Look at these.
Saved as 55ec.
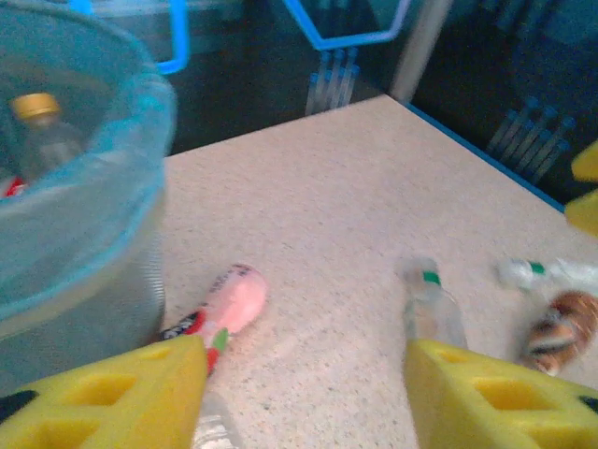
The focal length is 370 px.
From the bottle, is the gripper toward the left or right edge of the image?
left
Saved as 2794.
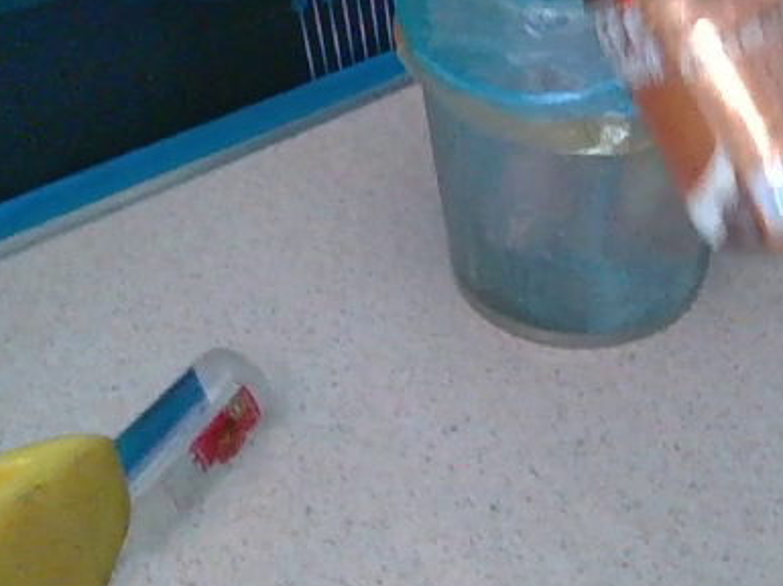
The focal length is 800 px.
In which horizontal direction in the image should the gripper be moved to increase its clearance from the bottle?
left
